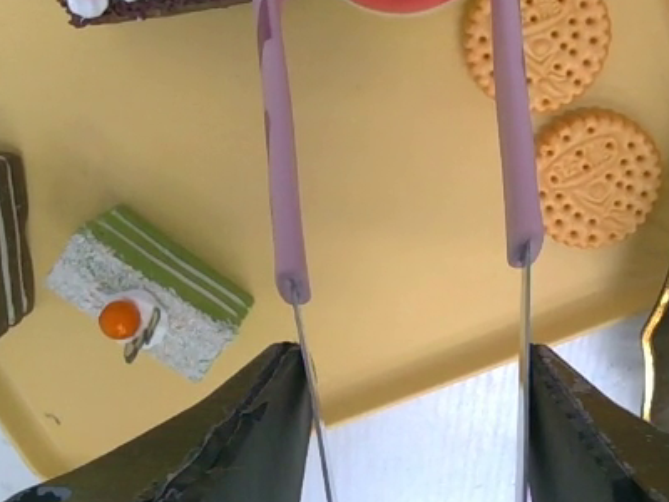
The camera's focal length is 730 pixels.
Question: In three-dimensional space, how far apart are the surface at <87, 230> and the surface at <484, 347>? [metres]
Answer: 0.151

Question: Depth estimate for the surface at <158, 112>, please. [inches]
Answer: 10.9

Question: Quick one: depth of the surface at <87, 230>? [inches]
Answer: 10.2

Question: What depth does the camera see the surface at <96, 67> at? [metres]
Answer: 0.275

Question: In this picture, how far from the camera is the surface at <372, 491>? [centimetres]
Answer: 31.4

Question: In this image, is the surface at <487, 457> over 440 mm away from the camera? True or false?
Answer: False

